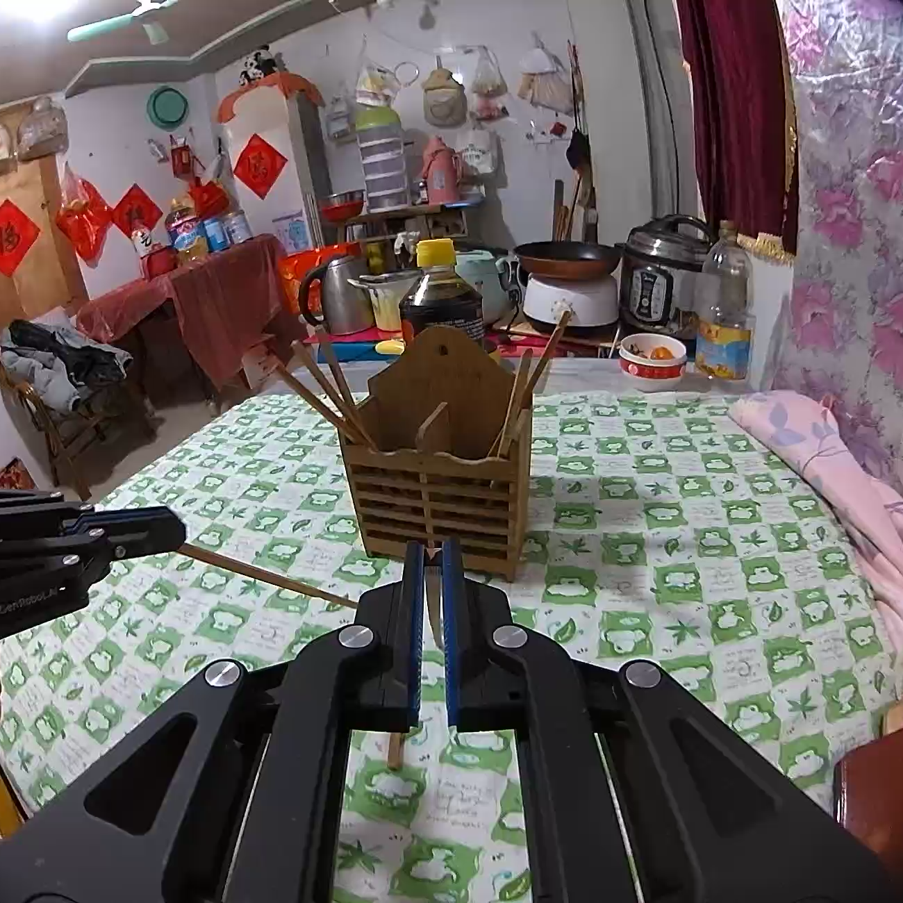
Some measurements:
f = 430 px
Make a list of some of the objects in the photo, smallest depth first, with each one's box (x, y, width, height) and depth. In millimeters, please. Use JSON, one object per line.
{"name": "clear plastic oil bottle", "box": [695, 220, 59, 163], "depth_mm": 578}
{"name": "red white bowl", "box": [619, 333, 67, 58], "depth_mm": 618}
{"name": "black electric pressure cooker", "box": [619, 215, 95, 126], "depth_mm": 741}
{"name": "brown frying pan", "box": [515, 241, 107, 40], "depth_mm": 778}
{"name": "stainless steel kettle", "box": [298, 256, 76, 79], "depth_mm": 1122}
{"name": "pink thermos", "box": [422, 135, 39, 69], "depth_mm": 1794}

